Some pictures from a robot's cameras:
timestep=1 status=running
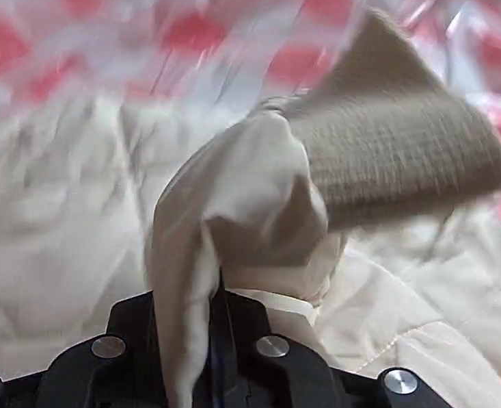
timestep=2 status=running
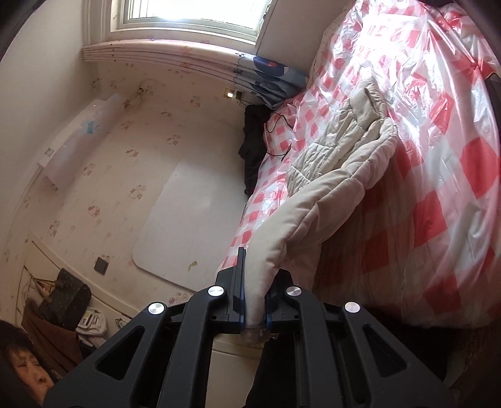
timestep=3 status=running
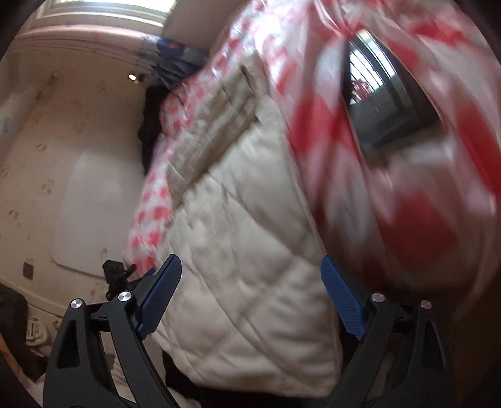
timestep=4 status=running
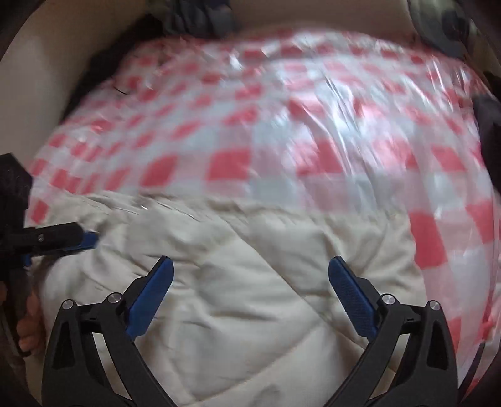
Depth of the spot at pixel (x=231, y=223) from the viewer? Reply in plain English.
The spot at pixel (x=231, y=223) is at a depth of 17.0 centimeters.
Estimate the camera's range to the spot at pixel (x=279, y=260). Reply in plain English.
The distance from the camera to the spot at pixel (x=279, y=260) is 14.4 centimeters.
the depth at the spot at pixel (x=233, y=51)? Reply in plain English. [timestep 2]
Relative to the camera, the spot at pixel (x=233, y=51) sits at a depth of 96.4 centimeters.
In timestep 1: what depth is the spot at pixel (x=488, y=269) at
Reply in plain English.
The camera depth at the spot at pixel (x=488, y=269) is 23.9 centimeters.
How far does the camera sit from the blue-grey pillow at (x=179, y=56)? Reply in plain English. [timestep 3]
By my estimate, the blue-grey pillow at (x=179, y=56) is 89.4 centimeters from the camera.
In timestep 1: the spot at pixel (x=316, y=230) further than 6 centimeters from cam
Yes
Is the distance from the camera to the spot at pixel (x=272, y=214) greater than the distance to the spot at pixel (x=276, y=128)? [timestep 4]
No
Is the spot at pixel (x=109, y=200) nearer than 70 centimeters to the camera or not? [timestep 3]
No
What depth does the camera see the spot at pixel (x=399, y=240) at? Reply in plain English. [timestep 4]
Seen from the camera, the spot at pixel (x=399, y=240) lies at a depth of 12.9 centimeters.
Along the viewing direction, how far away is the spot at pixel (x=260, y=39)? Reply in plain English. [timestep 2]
From where the picture was taken, the spot at pixel (x=260, y=39) is about 90.5 centimeters away.
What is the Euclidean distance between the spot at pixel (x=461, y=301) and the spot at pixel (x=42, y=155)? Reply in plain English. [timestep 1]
The actual distance between the spot at pixel (x=461, y=301) and the spot at pixel (x=42, y=155) is close to 27.1 centimeters.
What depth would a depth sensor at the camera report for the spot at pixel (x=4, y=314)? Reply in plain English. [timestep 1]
The spot at pixel (x=4, y=314) has a depth from the camera of 18.0 centimeters.
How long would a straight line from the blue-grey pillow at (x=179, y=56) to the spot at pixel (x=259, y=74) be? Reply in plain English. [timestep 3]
In the real scene, the blue-grey pillow at (x=179, y=56) and the spot at pixel (x=259, y=74) are separated by 105.0 centimeters, point to point.
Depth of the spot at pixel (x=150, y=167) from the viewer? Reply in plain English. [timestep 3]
The photo places the spot at pixel (x=150, y=167) at a depth of 106.3 centimeters.
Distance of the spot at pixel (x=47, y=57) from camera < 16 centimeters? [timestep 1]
No
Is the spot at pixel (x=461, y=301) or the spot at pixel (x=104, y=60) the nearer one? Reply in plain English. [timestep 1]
Of the spot at pixel (x=461, y=301) and the spot at pixel (x=104, y=60), the shallower in depth is the spot at pixel (x=461, y=301).
